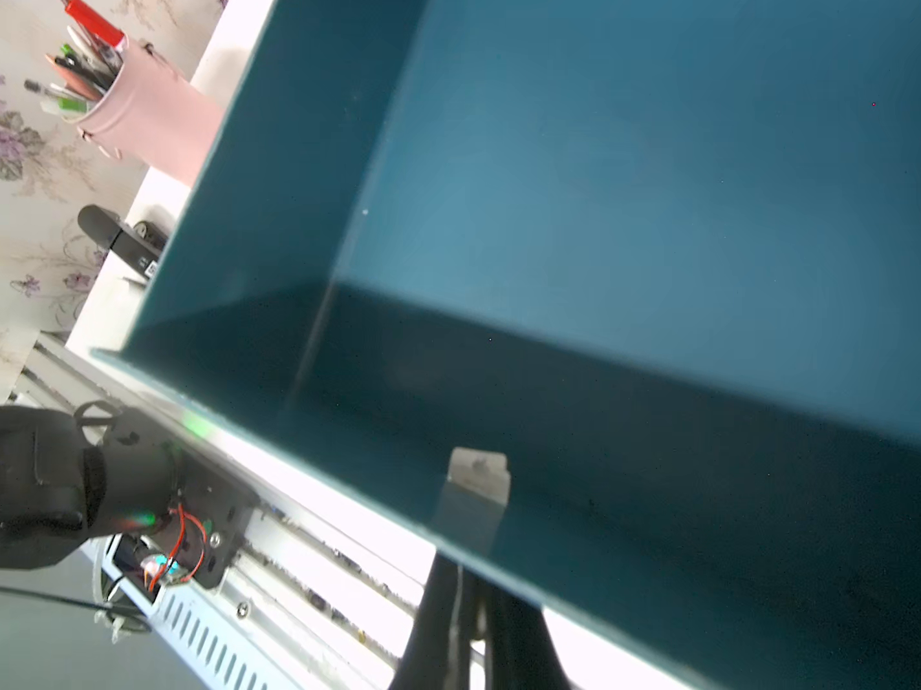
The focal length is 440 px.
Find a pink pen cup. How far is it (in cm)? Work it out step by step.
Location: (156, 120)
Opposite edges: (131, 154), (186, 79)
Apparent size = sqrt((186 - 131)^2 + (154 - 79)^2) = 93 px
Actual size ≈ 8.5 cm
Distance from the camera = focal length * actual size / apparent size = 440 * 8.5 / 93 = 40.2 cm
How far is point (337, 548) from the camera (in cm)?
30.0
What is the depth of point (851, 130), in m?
0.112
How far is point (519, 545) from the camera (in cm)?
8.2
